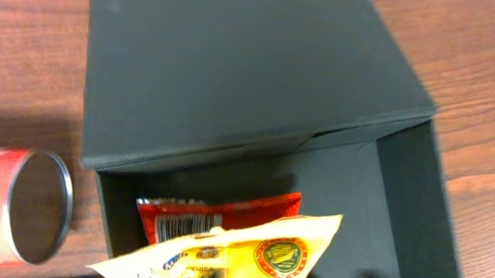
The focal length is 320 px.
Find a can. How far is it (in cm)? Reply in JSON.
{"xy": [25, 192], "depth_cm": 16.8}
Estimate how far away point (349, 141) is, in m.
0.24
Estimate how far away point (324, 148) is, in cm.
25.5
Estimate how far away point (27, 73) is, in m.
0.22
